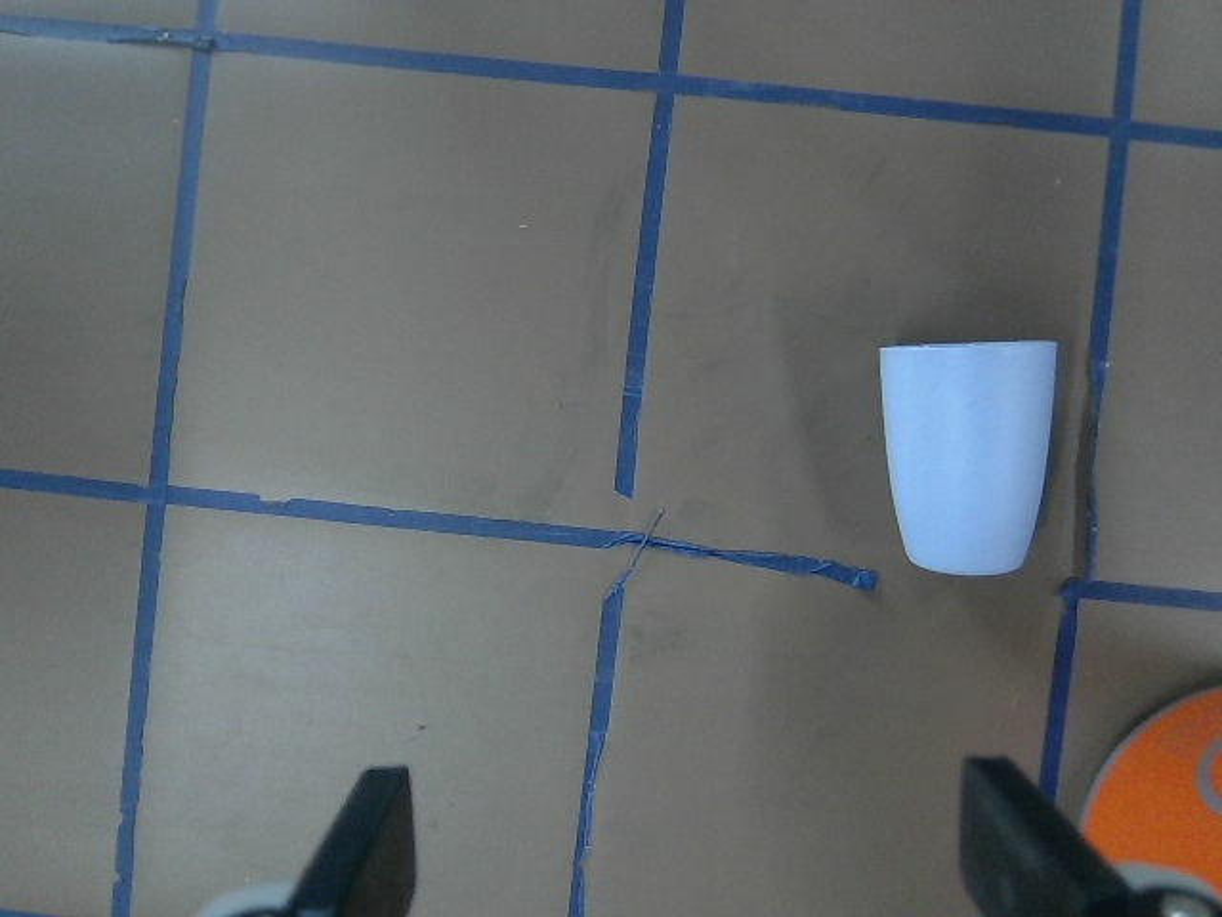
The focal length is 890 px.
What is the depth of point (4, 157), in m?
0.46
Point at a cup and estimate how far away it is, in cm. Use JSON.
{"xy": [965, 405], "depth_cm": 39.4}
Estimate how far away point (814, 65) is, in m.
0.46
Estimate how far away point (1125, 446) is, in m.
0.46
